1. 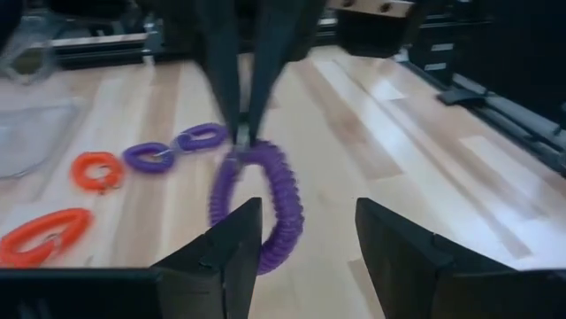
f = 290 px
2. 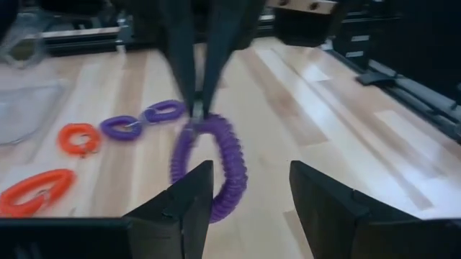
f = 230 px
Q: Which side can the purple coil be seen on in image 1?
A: left
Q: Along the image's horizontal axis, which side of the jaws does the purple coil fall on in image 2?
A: left
